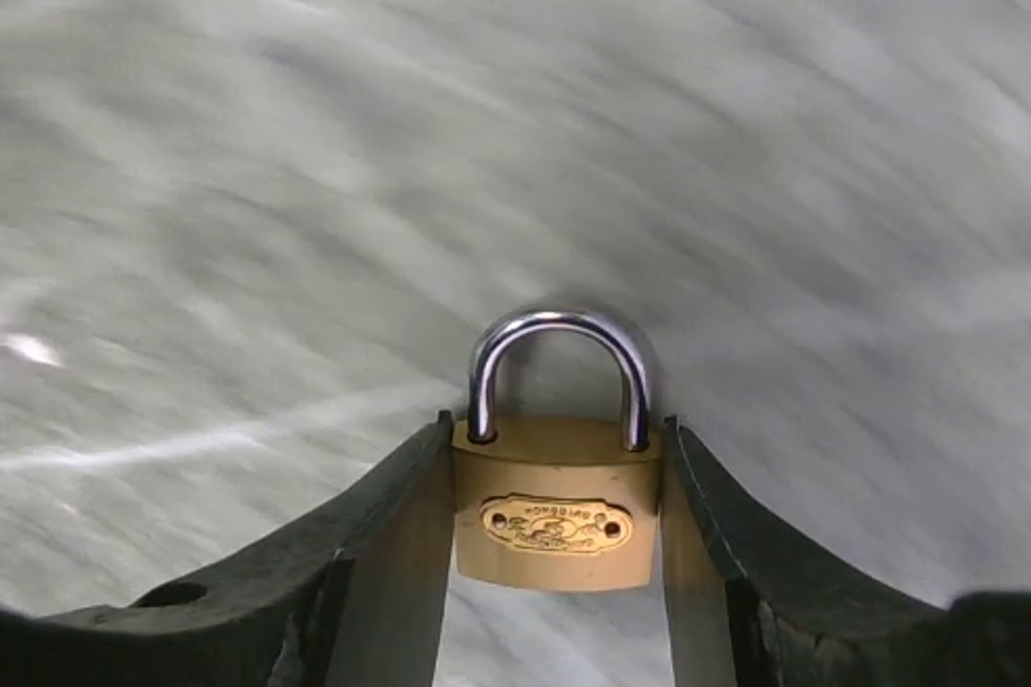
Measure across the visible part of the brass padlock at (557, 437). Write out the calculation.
Real size ≈ 5.1 cm
Endpoints: (557, 313), (557, 589)
Size in the image = 589 - 313 = 276 px
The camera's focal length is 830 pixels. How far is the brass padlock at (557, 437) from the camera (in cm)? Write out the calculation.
Distance from the camera = focal length × real size / size in the image = 830 × 5.1 / 276 = 15.3 cm
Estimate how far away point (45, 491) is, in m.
0.168
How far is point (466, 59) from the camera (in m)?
0.122
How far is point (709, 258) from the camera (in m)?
0.134
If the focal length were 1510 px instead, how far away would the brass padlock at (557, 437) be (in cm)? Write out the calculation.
Distance from the camera = focal length × real size / size in the image = 1510 × 5.1 / 276 = 27.9 cm
